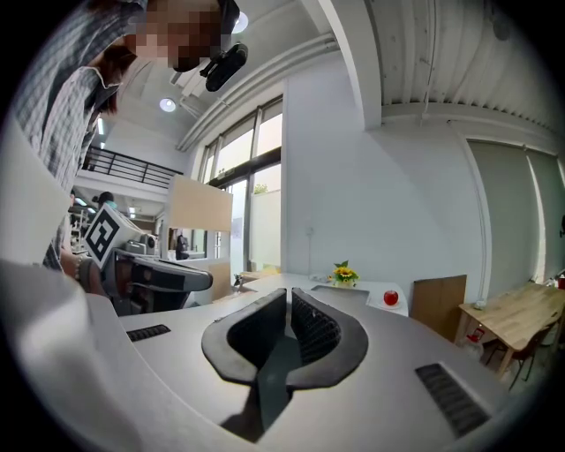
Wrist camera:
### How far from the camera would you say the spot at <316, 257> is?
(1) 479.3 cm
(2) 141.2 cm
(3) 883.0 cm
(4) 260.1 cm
(2) 141.2 cm

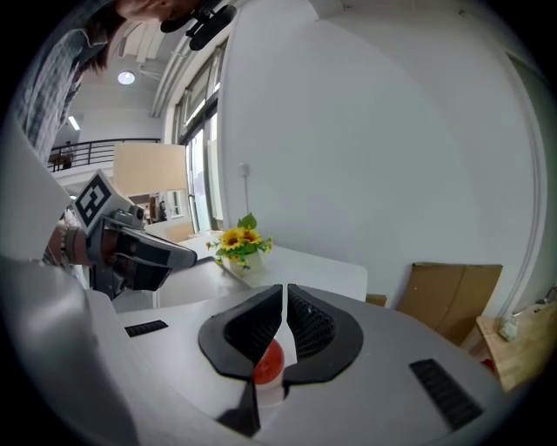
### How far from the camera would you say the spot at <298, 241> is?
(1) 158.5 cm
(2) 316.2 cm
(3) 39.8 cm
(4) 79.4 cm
(4) 79.4 cm

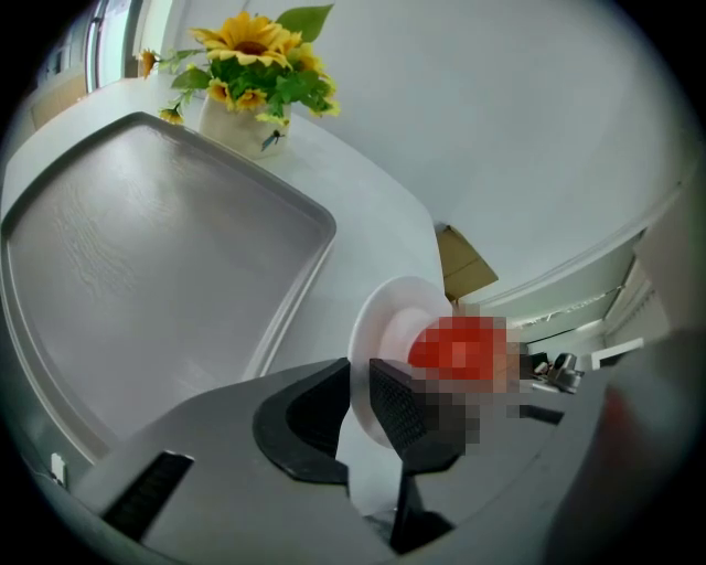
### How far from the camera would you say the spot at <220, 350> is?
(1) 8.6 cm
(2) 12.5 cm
(1) 8.6 cm

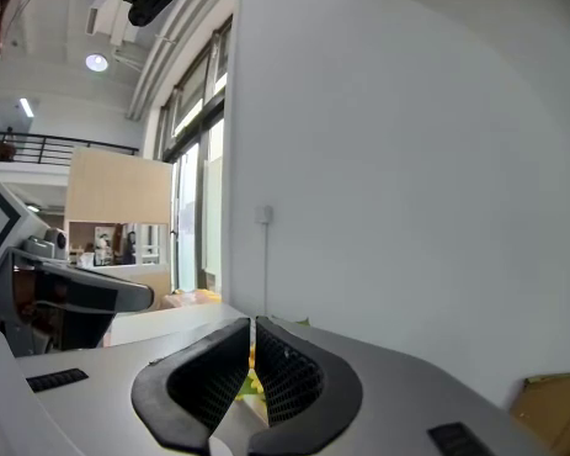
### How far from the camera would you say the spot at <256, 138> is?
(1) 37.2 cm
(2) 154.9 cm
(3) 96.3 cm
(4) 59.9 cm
(3) 96.3 cm

